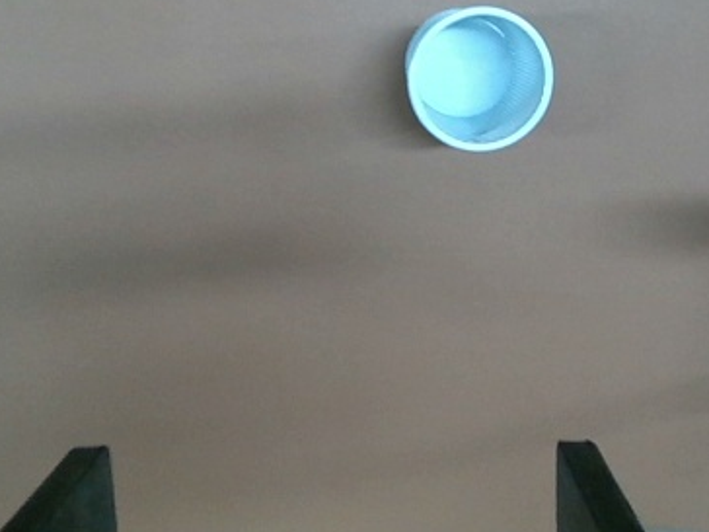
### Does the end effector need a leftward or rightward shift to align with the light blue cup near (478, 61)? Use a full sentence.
To bring the tool in line with the light blue cup near (478, 61), nudge it right.

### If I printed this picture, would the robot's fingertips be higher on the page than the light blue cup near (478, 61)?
No.

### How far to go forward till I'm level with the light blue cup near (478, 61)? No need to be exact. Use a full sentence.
For the fingertips to be even with the light blue cup near (478, 61), the arm must advance 0.41 m.

